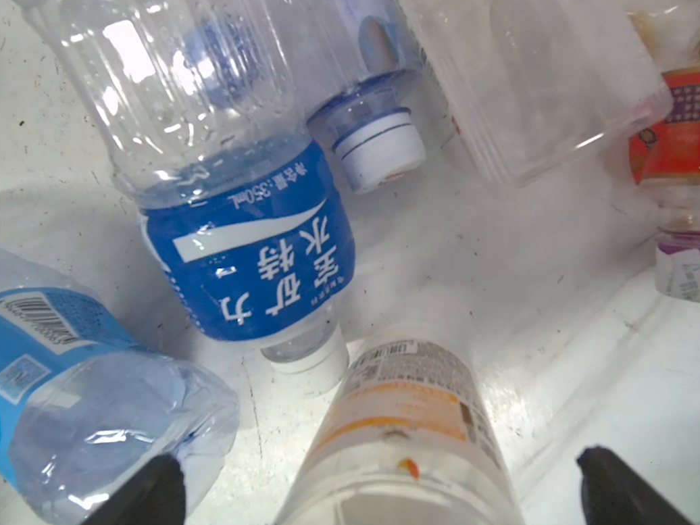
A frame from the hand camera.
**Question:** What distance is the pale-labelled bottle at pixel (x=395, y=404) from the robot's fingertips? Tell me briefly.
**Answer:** From the end effector fingertips to the pale-labelled bottle at pixel (x=395, y=404) it is 0.022 metres.

